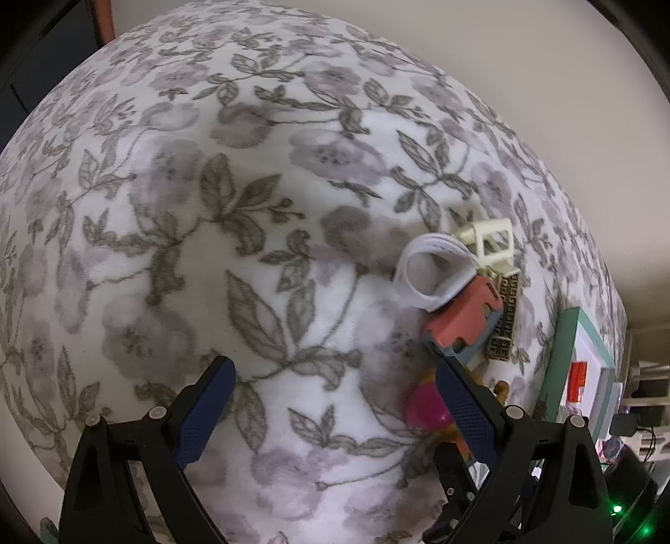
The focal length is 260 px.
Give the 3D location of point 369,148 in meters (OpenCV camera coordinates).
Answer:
(0.030, -0.116, 0.190)

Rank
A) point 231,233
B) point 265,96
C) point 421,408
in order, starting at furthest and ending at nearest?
point 265,96 → point 231,233 → point 421,408

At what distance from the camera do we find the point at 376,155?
0.19 meters

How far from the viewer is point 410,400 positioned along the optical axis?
0.14 m

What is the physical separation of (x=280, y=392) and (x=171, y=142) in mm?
200

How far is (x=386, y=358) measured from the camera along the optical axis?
16.1cm

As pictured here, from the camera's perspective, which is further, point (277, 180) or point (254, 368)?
point (277, 180)

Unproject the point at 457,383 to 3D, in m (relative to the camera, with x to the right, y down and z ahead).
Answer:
(0.050, 0.039, 0.090)

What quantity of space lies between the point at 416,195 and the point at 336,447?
194 mm

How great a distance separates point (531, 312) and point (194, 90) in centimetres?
40.0

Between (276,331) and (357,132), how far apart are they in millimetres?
173

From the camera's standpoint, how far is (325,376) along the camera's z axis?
151 mm

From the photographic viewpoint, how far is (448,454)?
0.13 metres

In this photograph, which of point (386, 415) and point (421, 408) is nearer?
point (421, 408)

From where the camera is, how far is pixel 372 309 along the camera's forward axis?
165 mm

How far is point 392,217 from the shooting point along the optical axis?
7.13 inches

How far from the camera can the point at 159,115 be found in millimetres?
155
